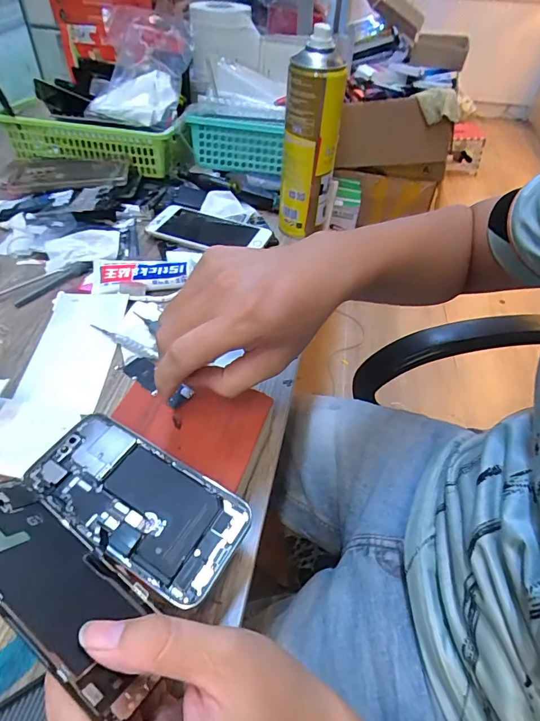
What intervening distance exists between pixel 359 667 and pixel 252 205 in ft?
1.846

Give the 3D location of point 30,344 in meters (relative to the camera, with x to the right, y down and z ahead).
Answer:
(-0.243, -0.016, 0.430)

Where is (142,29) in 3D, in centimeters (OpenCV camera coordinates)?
(-19.0, -49.6, 63.5)

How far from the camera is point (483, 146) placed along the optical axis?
2.277m

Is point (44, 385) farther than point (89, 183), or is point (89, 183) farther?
point (89, 183)

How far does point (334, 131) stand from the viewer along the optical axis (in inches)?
19.04

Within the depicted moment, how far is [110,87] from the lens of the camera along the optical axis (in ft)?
2.167

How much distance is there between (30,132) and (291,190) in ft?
1.391

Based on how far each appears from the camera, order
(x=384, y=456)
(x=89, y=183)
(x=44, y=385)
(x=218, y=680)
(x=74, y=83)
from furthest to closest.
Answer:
(x=74, y=83), (x=89, y=183), (x=384, y=456), (x=44, y=385), (x=218, y=680)

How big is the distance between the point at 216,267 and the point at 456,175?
247.8cm

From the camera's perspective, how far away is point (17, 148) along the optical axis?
66.9 centimetres

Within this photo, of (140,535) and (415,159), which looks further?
(415,159)

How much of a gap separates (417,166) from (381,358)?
133.6 centimetres

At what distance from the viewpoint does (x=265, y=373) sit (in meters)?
0.294

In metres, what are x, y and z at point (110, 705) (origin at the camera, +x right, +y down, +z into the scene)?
(-0.066, 0.143, 0.175)

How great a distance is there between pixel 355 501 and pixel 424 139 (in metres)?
1.516

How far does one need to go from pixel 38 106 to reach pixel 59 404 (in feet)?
1.953

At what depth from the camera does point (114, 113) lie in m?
0.657

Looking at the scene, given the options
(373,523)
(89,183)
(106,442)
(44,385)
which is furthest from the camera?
(89,183)

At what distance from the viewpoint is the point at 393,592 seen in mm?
409

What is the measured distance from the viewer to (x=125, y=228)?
0.565m

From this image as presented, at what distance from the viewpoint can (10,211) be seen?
0.564m

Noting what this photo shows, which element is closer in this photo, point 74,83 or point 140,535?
point 140,535
